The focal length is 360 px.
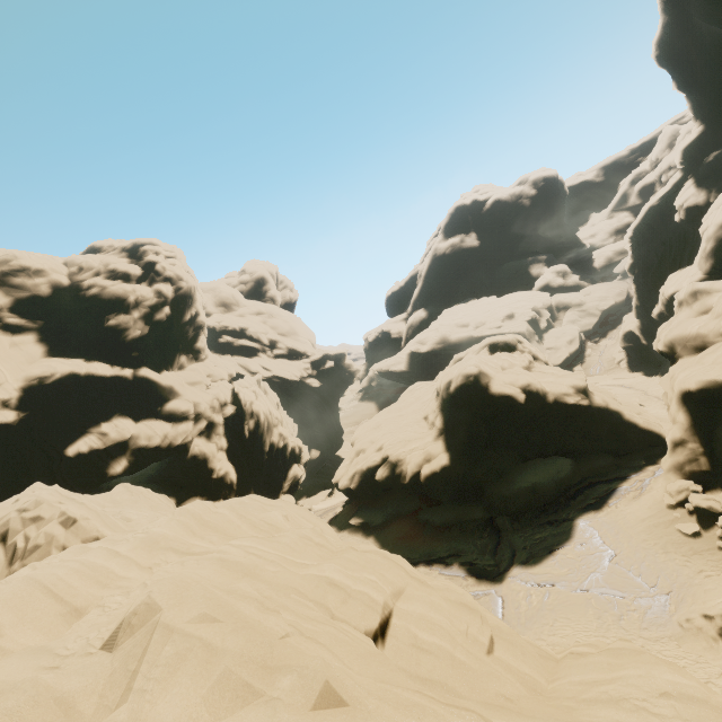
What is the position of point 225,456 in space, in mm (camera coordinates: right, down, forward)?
(-13144, 9217, 34906)

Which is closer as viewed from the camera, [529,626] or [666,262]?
[529,626]

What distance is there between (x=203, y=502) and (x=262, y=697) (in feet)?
34.7

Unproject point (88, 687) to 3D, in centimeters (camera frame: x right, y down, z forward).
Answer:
(-329, 394, 436)

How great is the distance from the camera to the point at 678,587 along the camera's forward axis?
1698 cm

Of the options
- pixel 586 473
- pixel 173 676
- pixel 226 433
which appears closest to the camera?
pixel 173 676

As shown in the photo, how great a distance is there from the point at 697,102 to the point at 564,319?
116ft

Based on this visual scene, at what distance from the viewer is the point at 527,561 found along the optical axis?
22000 mm

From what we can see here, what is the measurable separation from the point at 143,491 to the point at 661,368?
57.6 meters

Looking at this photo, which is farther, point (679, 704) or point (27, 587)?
point (27, 587)

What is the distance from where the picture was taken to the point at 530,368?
3275 cm

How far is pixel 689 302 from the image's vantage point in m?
26.4

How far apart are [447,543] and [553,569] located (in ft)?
25.2

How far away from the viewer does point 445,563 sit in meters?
24.9

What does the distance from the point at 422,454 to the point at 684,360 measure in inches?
762

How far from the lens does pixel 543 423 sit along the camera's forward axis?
30516 mm

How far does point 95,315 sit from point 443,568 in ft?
127

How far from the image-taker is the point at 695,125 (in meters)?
38.3

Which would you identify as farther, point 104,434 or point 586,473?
point 104,434

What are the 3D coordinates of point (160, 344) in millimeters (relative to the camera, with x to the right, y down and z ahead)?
(-21477, -1754, 38719)

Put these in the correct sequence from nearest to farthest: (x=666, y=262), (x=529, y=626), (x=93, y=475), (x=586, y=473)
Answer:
(x=529, y=626)
(x=586, y=473)
(x=93, y=475)
(x=666, y=262)

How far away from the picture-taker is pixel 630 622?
1625 cm

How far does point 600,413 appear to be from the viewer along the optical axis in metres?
29.4
